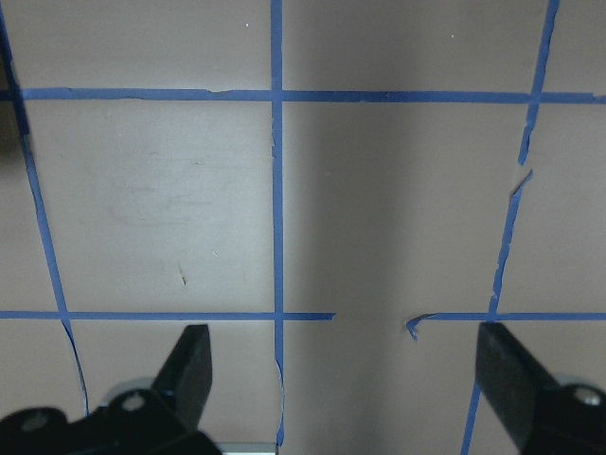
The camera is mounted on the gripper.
Q: Which is farther away in this picture, point <272, 101> or point <94, 352>?
A: Point <94, 352>.
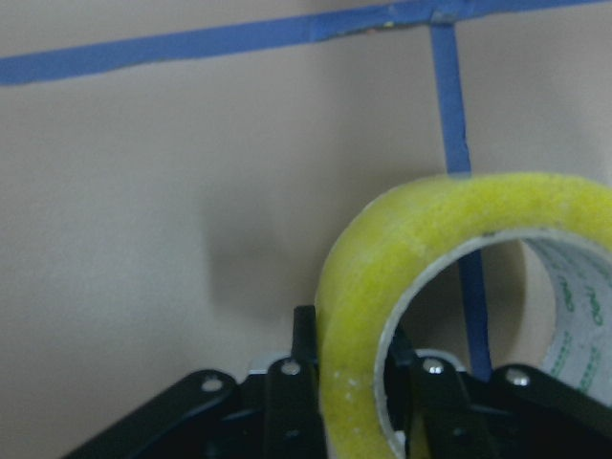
Q: Which is farther away in this picture, point <537, 373> or point <285, 251>?
A: Point <285, 251>.
